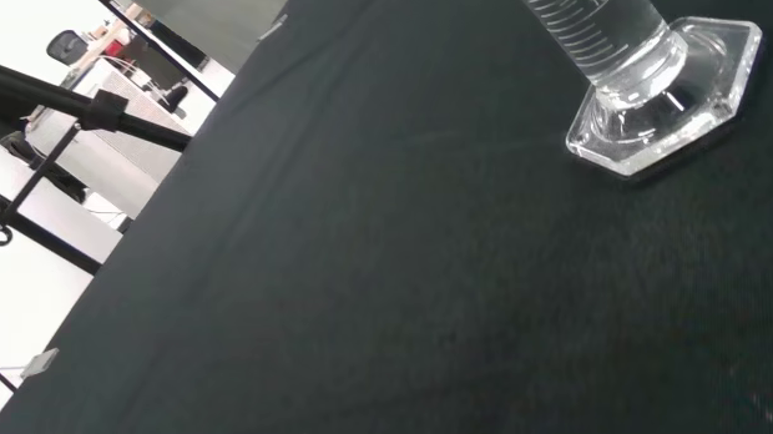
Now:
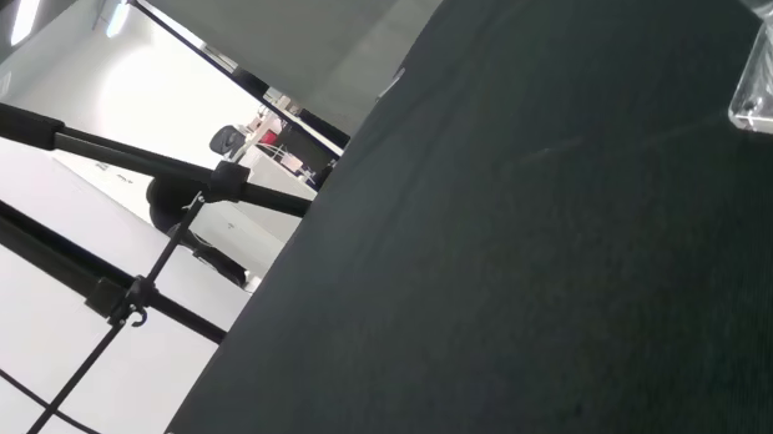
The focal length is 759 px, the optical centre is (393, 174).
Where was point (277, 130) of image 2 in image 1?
[124, 41]
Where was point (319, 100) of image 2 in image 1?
[181, 17]
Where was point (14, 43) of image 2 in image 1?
out of view
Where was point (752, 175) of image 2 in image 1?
[576, 186]
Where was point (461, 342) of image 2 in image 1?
[360, 284]
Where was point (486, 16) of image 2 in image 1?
out of view
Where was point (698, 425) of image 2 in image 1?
[528, 348]
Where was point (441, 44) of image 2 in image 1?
[328, 1]
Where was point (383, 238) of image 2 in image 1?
[279, 188]
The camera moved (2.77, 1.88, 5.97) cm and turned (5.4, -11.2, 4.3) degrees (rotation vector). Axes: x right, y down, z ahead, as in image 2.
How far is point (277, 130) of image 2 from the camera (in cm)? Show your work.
In image 1: (124, 41)
Lens distortion: small
With the camera's turn undone = (124, 41) rotated by (-5.4, 11.2, -4.3) degrees = (278, 132)
Parallax in y = 132 - 130 = 2 px, too small to triangulate
Depth by eye ≈ 607.0 cm
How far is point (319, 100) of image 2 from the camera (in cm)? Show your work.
In image 1: (181, 17)
Lens distortion: small
With the camera's turn undone = (181, 17) rotated by (-5.4, 11.2, -4.3) degrees = (328, 105)
Parallax in x = 328 - 319 = 9 px, too small to triangulate
Depth by eye ≈ 269.9 cm
